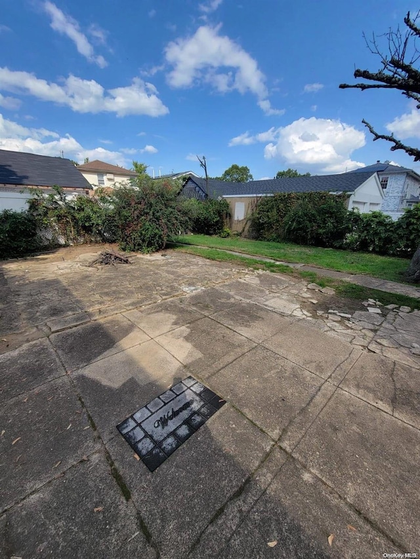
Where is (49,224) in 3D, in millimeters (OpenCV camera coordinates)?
(-6123, -2104, 8742)

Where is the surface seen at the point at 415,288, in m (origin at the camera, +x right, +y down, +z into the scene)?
(4.48, 0.19, 5.00)

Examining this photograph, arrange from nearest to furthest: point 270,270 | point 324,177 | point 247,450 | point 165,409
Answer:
point 247,450 < point 165,409 < point 270,270 < point 324,177

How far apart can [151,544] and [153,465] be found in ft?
1.22

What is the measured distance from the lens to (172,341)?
2.91 m

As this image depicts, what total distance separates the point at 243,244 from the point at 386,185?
1889cm

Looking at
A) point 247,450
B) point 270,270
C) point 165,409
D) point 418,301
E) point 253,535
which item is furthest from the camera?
point 270,270

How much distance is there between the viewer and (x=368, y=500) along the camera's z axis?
1.33 m

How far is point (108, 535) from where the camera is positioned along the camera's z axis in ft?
3.80

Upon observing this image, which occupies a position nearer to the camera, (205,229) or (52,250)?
(52,250)

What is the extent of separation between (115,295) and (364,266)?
22.1 ft

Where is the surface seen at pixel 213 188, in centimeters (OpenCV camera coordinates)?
(28, -709, 1780)

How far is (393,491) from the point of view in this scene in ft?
4.52

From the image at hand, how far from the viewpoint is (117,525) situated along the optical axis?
47.3 inches

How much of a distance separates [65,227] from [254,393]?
32.6 ft

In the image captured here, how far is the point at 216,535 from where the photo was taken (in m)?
1.17

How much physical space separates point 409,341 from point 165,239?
24.6ft

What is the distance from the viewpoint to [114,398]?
200 centimetres

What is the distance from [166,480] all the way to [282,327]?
93.4 inches

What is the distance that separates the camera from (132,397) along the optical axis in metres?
2.02

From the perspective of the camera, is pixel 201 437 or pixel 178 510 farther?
pixel 201 437

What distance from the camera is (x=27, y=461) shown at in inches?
58.7

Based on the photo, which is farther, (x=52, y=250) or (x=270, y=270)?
(x=52, y=250)
